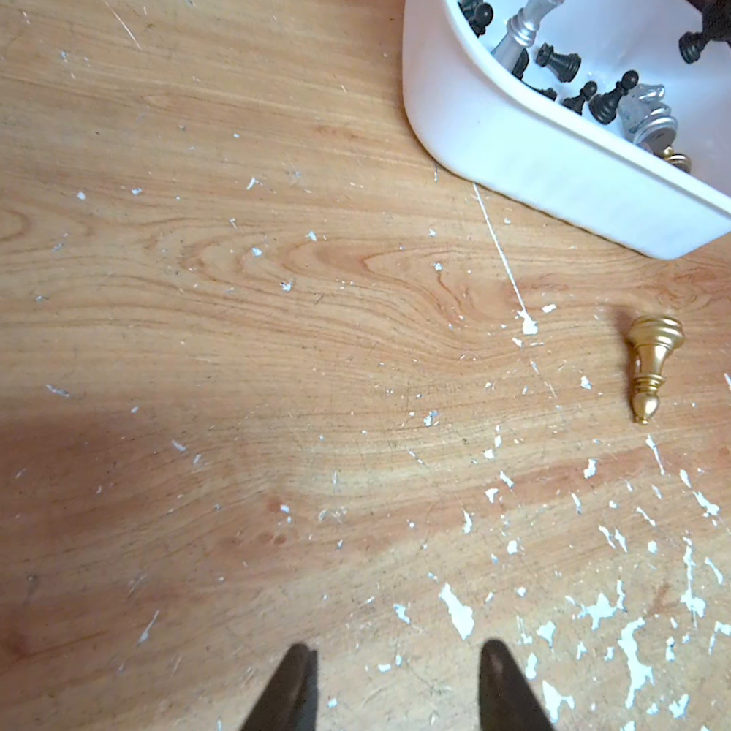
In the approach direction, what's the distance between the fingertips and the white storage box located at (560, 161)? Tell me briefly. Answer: Looks like 20.7 cm.
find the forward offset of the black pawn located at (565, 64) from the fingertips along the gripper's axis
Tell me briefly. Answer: Something like 33.0 cm.
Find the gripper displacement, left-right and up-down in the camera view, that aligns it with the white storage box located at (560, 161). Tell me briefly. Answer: Roughly 8.3 cm to the right and 7.1 cm up.
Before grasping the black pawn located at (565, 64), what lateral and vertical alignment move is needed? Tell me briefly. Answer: Go 11.6 cm to the right and 12.0 cm up.
